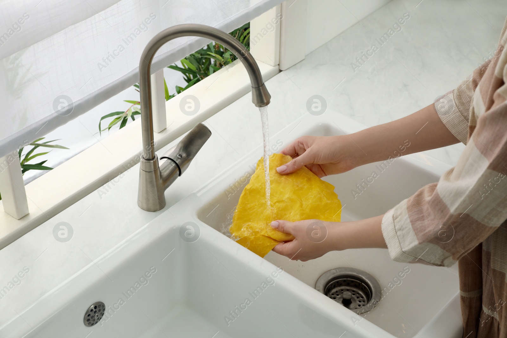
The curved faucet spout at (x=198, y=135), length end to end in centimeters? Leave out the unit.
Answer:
31
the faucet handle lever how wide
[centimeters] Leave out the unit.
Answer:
3
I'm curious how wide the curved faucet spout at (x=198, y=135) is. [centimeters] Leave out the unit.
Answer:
20
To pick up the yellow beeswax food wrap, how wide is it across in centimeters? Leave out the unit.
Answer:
19
